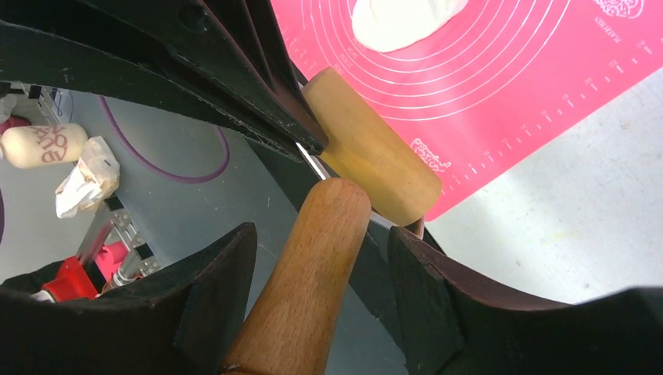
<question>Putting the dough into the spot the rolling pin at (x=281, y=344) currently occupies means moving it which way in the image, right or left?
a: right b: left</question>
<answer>b: left</answer>
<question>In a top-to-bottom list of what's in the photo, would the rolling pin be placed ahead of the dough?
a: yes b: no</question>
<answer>b: no</answer>
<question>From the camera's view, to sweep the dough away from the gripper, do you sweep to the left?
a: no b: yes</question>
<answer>a: no</answer>
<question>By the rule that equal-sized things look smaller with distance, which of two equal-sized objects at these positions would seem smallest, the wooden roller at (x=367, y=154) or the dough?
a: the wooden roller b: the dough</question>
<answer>b: the dough</answer>
